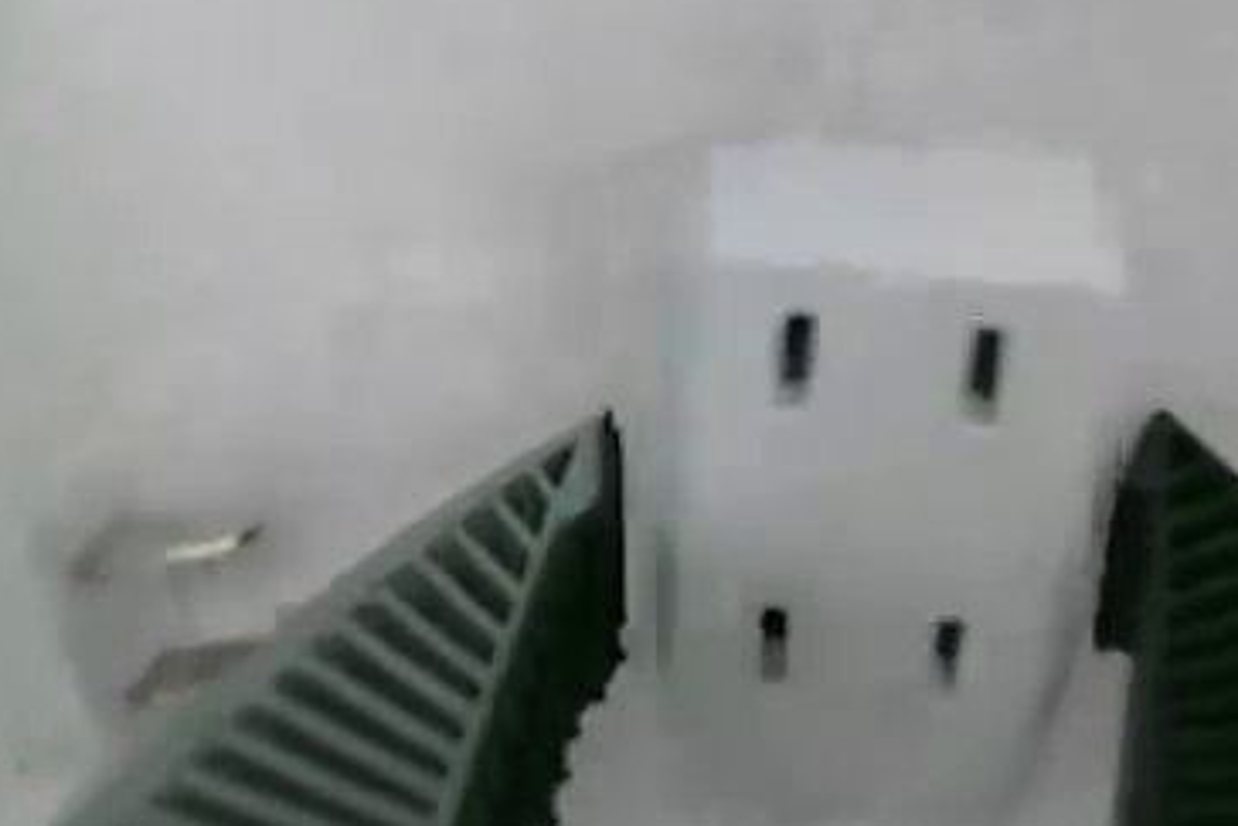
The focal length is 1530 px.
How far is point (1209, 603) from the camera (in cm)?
10.0
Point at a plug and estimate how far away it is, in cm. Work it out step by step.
Pixel: (872, 480)
Edges: (651, 457), (1097, 535)
Size in pixels = sqrt((1097 - 651)^2 + (535 - 457)^2) = 453 px
Actual size: about 3.1 cm
Depth = focal length * actual size / size in pixels = 1530 * 3.1 / 453 = 10.5 cm
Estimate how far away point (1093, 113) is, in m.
0.116
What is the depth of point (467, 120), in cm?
12.1
